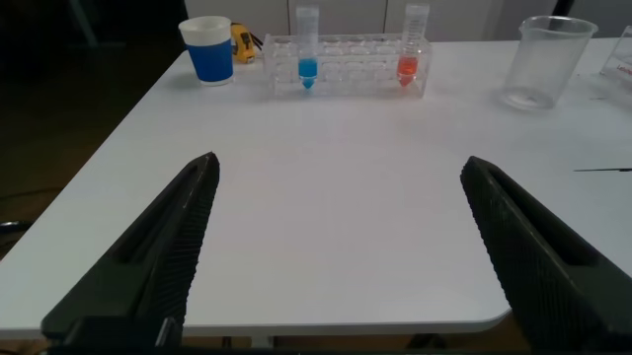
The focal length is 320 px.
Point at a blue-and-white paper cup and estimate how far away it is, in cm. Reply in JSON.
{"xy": [204, 30], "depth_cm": 45.7}
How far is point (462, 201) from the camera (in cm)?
31.3
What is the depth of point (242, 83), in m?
0.531
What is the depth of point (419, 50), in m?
0.446
